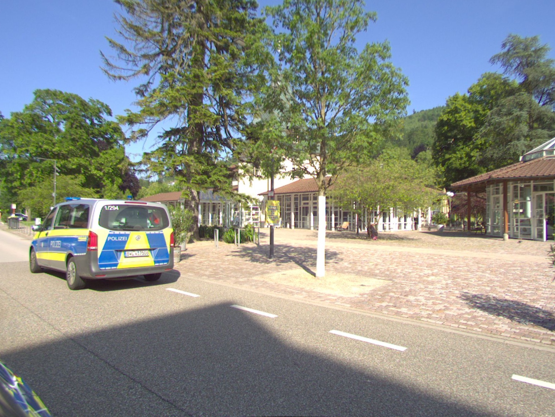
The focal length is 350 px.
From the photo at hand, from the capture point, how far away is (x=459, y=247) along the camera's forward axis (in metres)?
15.6

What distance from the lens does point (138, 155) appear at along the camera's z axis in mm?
16708

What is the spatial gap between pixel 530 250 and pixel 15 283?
1773 cm

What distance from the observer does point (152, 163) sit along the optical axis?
639 inches

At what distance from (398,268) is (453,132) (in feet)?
167

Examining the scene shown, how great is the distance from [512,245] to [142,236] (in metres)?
17.1

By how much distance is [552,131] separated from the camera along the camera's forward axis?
105 ft

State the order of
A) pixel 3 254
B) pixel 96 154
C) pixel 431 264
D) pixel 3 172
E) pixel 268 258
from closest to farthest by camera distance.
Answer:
1. pixel 431 264
2. pixel 268 258
3. pixel 3 254
4. pixel 96 154
5. pixel 3 172

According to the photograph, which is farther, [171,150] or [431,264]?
[171,150]

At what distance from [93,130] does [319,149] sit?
184ft

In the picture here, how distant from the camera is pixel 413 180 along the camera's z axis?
695 inches

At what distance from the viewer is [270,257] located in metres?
12.2

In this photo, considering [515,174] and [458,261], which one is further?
[515,174]

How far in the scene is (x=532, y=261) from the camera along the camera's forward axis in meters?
10.4

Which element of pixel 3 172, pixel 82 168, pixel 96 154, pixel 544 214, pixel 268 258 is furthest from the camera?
pixel 3 172

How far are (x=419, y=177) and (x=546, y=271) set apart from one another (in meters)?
12.3

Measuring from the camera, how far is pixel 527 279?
7.76 meters

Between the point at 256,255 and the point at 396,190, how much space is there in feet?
33.4

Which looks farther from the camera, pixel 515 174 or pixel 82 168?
pixel 82 168

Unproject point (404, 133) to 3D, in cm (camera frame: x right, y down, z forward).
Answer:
(288, -165, 778)

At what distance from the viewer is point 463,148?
5059cm

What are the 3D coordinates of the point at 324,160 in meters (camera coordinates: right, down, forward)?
(1.14, -1.13, 8.39)

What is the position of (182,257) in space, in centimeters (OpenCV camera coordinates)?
(-198, 100, 729)
